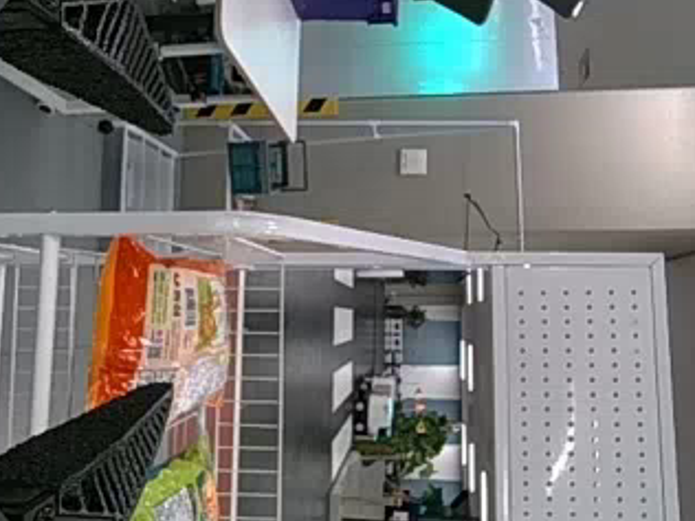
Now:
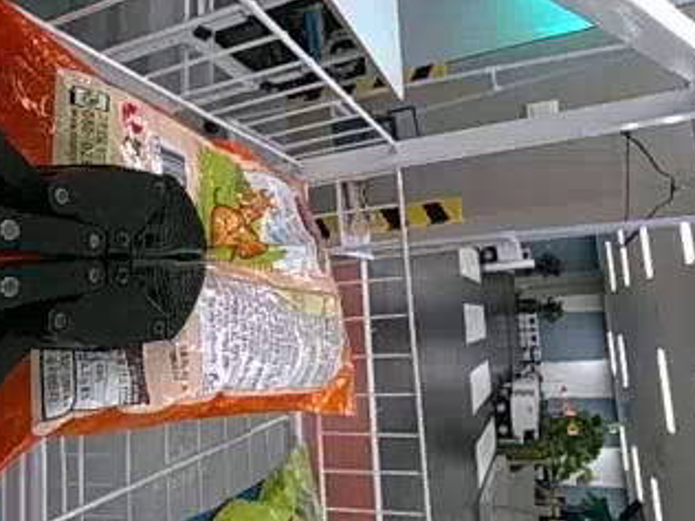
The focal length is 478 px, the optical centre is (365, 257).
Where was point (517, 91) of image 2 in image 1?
[394, 141]
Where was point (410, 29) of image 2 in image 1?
[309, 62]
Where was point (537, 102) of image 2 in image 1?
[410, 148]
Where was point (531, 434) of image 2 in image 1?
[384, 431]
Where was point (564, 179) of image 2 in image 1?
[424, 218]
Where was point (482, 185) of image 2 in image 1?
[357, 214]
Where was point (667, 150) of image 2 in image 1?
[498, 205]
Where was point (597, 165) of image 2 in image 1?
[450, 211]
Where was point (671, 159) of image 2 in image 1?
[505, 214]
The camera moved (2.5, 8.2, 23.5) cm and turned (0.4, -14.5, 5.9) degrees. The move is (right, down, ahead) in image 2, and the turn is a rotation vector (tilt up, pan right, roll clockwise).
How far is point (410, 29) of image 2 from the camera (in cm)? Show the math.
Match in image 1: (309, 62)
Lens distortion: small
With the camera's turn undone = (309, 62) rotated by (-0.4, 14.5, -5.9) degrees = (411, 67)
Disparity in y = 67 - 29 = 38 px
Pixels from centre = 67 - 257 = -190 px
Depth = (focal length * move down - pixels from centre * move ahead) / disparity = (478 * 8.2 - (-190) * 23.5) / 38 = (3919.6 - (-4465)) / 38 = 8384.6 / 38 = 220.6 cm
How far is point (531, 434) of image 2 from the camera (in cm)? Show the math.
Match in image 1: (384, 431)
Lens distortion: small
With the camera's turn undone = (384, 431) rotated by (-0.4, 14.5, -5.9) degrees = (528, 434)
Disparity in x = 528 - 531 = -3 px, too small to triangulate
Depth ~ 808.2 cm
